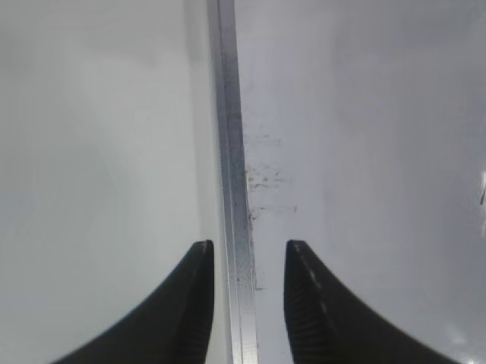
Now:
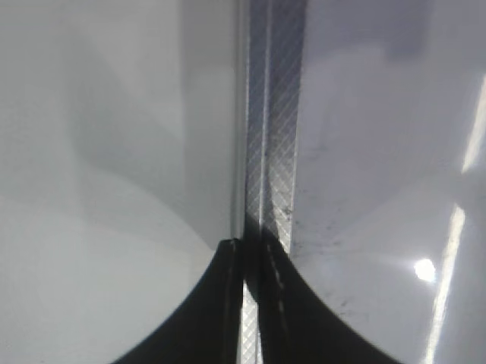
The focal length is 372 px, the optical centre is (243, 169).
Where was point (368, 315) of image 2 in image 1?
[295, 185]
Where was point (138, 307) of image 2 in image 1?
[169, 180]
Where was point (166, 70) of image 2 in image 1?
[180, 60]
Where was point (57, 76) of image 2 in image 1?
[136, 64]
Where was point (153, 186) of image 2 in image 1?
[176, 113]
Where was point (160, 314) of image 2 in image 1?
[181, 185]
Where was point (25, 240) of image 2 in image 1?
[117, 140]
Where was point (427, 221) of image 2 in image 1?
[314, 127]
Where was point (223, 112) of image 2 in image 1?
[205, 77]
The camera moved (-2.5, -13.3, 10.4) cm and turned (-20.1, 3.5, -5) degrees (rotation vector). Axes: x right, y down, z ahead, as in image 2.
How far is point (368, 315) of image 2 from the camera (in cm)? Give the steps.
In image 1: (295, 185)
Lens distortion: small
With the camera's turn undone = (295, 185) rotated by (20.1, -3.5, 5) degrees = (278, 55)
Parallax in y = 55 − 315 = -260 px
Pixels from centre = 55 − 169 = -114 px
Depth = (focal length × move down − pixels from centre × move ahead) ÷ parallax = (372 × (-13.3) − (-114) × 10.4) ÷ (-260) = (-4947.6 − (-1185.6)) ÷ (-260) = -3762 ÷ (-260) = 14.5 cm
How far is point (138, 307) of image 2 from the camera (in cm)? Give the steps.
In image 1: (169, 180)
Lens distortion: small
With the camera's turn undone = (169, 180) rotated by (20.1, -3.5, 5) degrees = (145, 36)
Parallax in y = 36 − 307 = -271 px
Pixels from centre = 36 − 169 = -133 px
Depth = (focal length × move down − pixels from centre × move ahead) ÷ parallax = (372 × (-13.3) − (-133) × 10.4) ÷ (-271) = (-4947.6 − (-1383.2)) ÷ (-271) = -3564.4 ÷ (-271) = 13.2 cm
